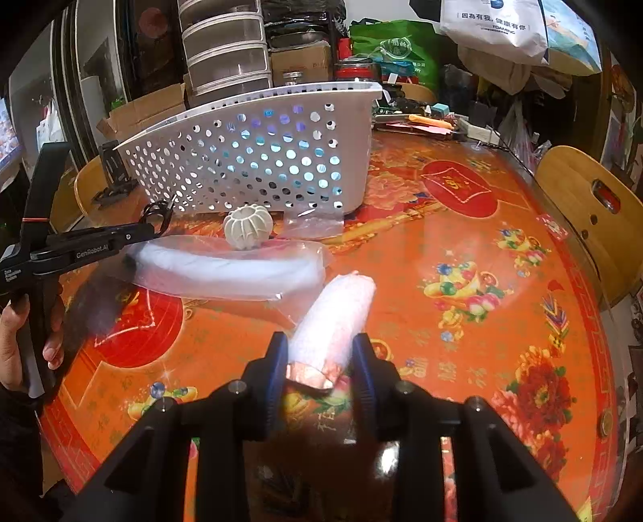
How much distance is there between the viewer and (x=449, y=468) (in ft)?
0.282

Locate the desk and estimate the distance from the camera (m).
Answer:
(461, 257), 0.189 m

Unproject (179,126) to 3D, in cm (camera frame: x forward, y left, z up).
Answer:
(16.0, 12.1, 12.9)

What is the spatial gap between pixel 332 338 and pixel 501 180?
15.18 inches

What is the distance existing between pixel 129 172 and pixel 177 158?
39.8cm

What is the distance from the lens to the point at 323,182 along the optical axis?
200 millimetres

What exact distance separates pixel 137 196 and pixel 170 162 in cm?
28.7

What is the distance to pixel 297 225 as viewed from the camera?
222mm

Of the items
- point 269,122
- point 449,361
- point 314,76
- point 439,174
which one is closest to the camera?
point 449,361

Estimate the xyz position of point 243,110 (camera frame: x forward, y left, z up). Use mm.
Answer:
(149, 56, 124)

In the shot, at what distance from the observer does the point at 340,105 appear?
14.1cm

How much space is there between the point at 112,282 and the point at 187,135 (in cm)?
18.1

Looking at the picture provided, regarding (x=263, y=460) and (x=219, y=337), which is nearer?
(x=263, y=460)

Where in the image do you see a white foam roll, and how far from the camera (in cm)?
(333,317), 13.1 cm

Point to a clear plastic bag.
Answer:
(225, 273)

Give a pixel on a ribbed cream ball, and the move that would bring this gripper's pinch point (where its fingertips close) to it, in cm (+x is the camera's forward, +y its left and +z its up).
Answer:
[248,226], offset (6.5, 5.9, 7.6)

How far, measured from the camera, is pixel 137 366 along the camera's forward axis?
14.1cm

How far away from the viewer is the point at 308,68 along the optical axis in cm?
72.0

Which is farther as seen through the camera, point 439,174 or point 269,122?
point 439,174

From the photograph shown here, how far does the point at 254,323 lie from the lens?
164mm

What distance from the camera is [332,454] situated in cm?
10.3
